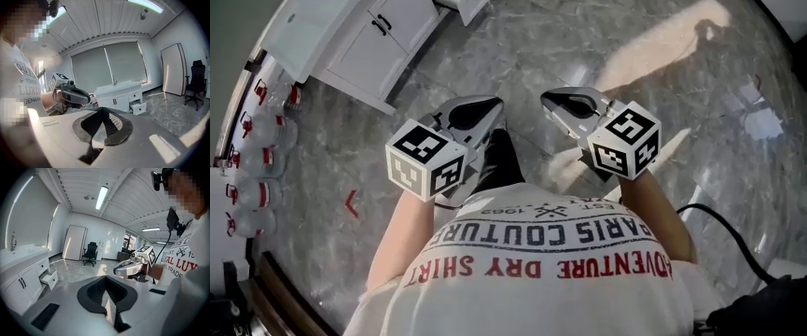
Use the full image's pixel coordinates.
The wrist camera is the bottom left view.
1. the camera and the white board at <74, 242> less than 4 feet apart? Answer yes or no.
no
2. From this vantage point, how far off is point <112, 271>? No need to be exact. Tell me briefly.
Seen from the camera, point <112, 271> lies at a depth of 7 feet.
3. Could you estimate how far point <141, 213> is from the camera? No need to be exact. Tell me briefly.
From where the picture was taken, point <141, 213> is about 6 feet away.
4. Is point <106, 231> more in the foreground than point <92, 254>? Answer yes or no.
no
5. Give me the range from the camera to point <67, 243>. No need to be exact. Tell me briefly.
The range from the camera to point <67, 243> is 7 feet.
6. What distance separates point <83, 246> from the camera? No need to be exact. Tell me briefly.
Point <83, 246> lies at roughly 8 feet from the camera.
